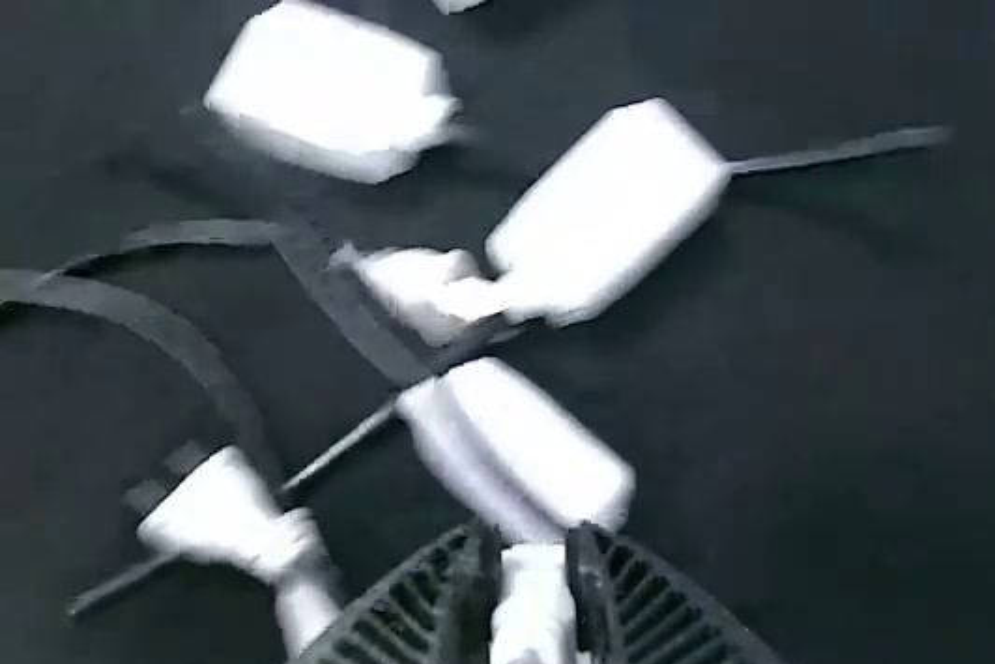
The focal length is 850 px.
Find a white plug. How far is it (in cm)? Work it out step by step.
Location: (330, 92)
Opposite edges: (227, 56), (449, 135)
Apparent span = √((449 - 227)² + (135 - 56)²) = 236 px
Physical span ≈ 6.1 cm
Depth = focal length · physical span / apparent span = 850 · 6.1 / 236 = 22.0 cm
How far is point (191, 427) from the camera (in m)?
0.224
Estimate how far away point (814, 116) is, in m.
0.230
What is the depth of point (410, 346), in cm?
22.4
